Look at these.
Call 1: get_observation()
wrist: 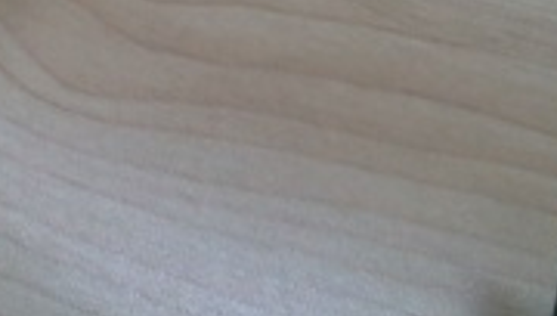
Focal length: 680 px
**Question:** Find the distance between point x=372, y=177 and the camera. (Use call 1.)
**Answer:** 11.7cm

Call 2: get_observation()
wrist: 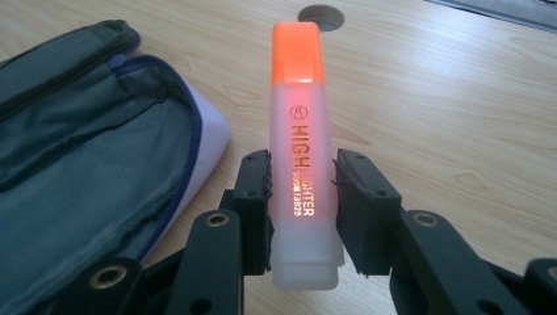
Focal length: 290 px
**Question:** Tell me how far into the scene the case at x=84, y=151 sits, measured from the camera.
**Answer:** 20.8cm

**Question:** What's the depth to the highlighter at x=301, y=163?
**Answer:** 9.1cm

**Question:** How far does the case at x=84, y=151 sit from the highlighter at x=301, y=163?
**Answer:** 18.9cm

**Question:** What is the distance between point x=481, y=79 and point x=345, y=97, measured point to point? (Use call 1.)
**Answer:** 2.5cm

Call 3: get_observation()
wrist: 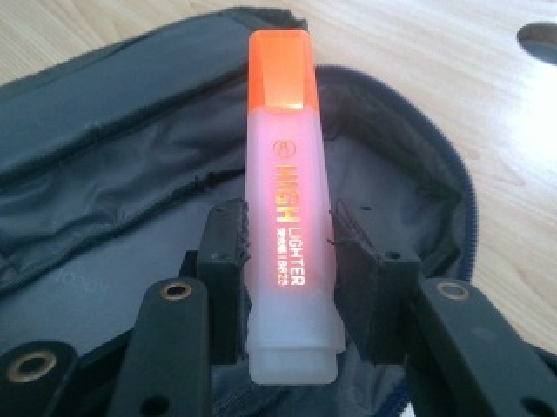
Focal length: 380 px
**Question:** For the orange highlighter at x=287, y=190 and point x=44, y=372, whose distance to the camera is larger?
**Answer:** the orange highlighter at x=287, y=190

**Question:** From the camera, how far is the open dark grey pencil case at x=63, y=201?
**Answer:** 16.6cm

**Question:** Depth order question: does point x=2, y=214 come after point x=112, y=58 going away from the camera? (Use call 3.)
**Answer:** no

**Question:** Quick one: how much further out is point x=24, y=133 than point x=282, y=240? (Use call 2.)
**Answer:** 12.1cm

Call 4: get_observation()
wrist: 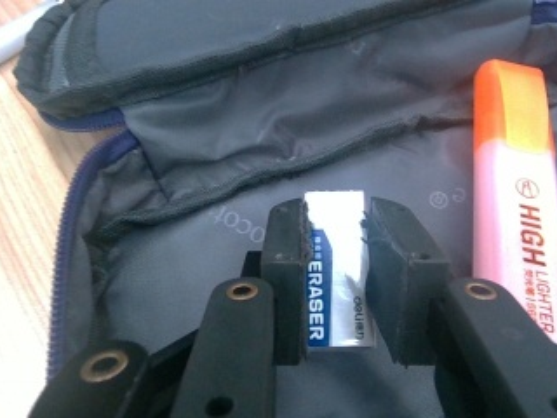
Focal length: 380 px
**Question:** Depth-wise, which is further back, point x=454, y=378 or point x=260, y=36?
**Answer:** point x=260, y=36

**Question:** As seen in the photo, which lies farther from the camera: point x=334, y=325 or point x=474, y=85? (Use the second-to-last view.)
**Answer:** point x=474, y=85

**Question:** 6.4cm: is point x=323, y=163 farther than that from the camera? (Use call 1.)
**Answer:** yes

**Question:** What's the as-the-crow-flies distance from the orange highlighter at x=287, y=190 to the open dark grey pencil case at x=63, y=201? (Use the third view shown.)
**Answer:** 12.4cm

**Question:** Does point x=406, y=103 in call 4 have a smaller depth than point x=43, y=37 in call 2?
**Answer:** yes

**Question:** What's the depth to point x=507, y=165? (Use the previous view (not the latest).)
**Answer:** 21.0cm

